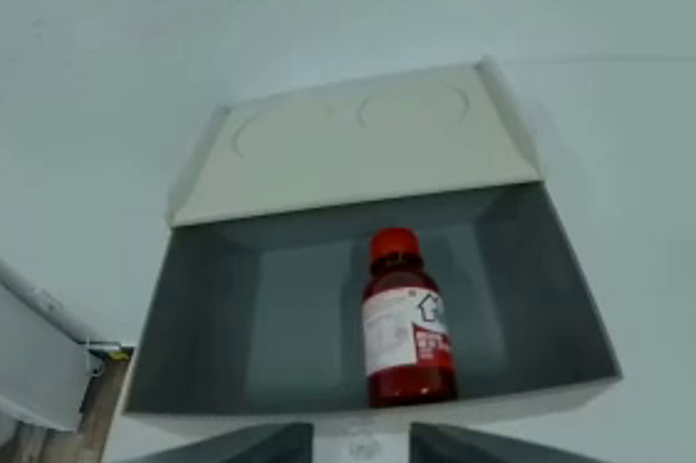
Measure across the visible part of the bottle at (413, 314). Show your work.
Actual span ≈ 4.0 cm
Edge pixels: (363, 320), (444, 312)
Apparent span = sqrt((444 - 363)^2 + (320 - 312)^2) = 81 px
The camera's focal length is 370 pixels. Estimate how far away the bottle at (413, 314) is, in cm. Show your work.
Depth = focal length * actual span / apparent span = 370 * 4.0 / 81 = 18.3 cm
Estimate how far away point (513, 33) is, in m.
0.363
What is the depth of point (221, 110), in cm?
28.8
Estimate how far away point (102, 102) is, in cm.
43.9
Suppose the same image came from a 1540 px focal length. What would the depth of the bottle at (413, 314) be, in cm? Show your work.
Depth = focal length * actual span / apparent span = 1540 * 4.0 / 81 = 76.0 cm
